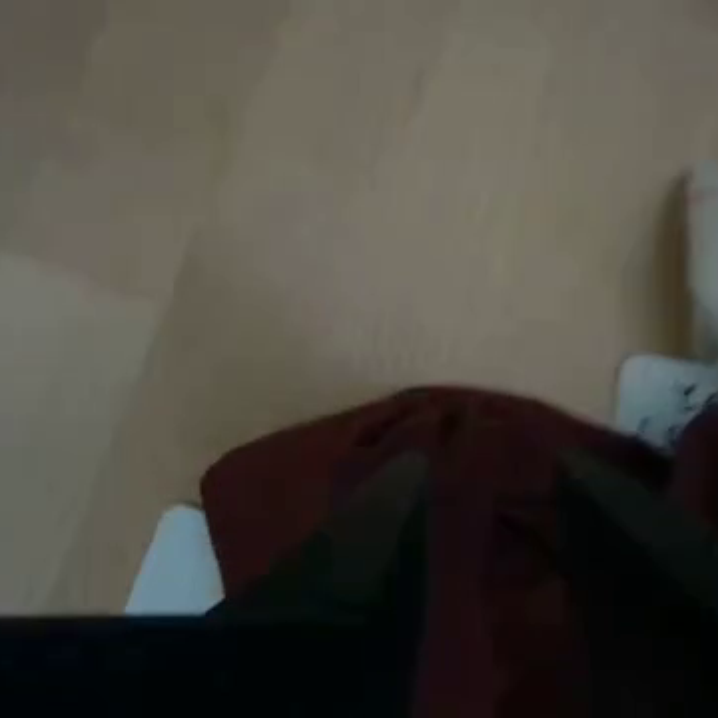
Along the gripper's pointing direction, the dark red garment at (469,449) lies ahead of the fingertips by 59 millimeters.
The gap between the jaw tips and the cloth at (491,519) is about 68 millimeters.
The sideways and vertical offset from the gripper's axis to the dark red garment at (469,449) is 1 millimeter to the left and 25 millimeters down.
